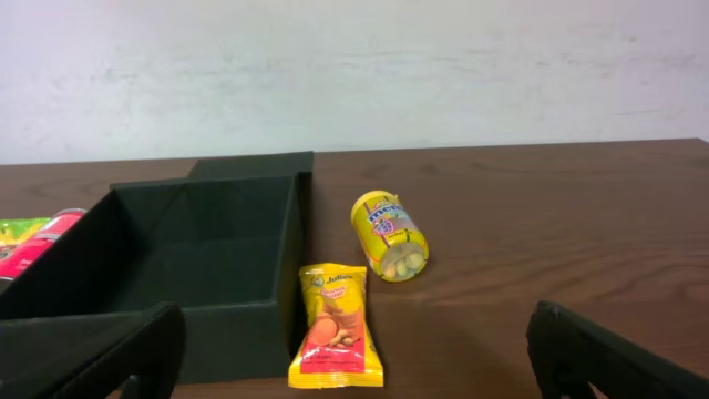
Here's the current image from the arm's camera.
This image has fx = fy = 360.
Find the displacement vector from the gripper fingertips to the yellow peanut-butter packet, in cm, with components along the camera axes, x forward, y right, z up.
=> [15.4, -1.0, -7.9]
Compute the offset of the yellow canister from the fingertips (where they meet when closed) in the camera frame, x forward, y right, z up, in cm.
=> [21.8, 3.6, -0.1]
